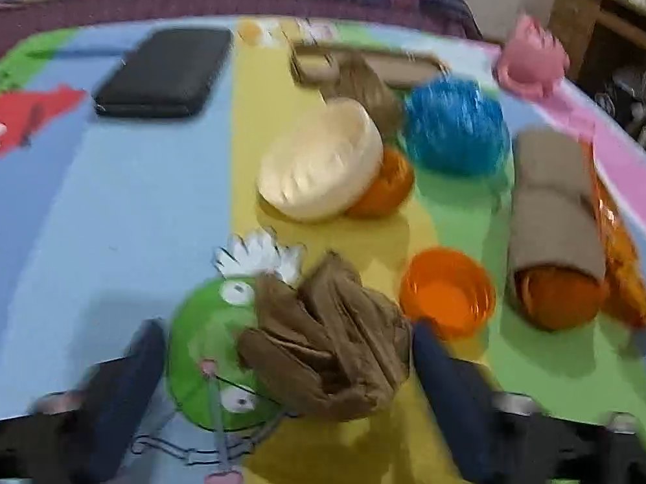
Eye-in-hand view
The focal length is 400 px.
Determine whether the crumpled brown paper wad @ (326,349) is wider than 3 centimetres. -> yes
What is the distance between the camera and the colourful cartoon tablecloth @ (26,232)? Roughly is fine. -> 17 centimetres, roughly.
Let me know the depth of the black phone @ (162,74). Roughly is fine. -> Depth: 27 centimetres.
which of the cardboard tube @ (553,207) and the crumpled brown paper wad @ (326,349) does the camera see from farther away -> Farther: the cardboard tube
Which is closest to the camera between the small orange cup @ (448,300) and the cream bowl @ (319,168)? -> Pretty sure it's the small orange cup.
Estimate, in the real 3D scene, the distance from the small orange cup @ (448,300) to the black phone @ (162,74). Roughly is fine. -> Straight line: 24 centimetres.
